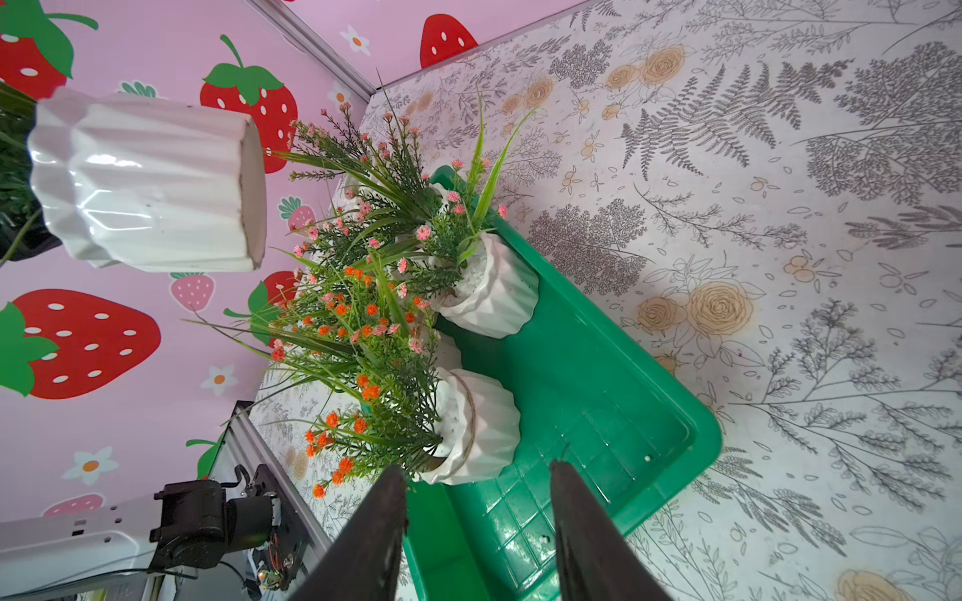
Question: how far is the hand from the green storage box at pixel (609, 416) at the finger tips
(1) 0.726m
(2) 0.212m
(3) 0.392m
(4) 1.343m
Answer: (2) 0.212m

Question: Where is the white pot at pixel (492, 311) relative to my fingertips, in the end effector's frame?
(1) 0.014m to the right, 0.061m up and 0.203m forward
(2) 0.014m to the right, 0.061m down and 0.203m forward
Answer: (2) 0.014m to the right, 0.061m down and 0.203m forward

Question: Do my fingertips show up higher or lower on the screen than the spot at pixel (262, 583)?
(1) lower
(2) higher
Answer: (2) higher

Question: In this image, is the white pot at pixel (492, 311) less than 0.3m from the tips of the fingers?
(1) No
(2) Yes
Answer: (2) Yes

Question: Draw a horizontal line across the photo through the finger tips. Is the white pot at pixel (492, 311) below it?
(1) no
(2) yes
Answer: (1) no

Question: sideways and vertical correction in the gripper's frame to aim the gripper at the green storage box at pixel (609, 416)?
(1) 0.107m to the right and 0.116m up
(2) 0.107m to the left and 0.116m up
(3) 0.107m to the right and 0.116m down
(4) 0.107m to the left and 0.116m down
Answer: (3) 0.107m to the right and 0.116m down

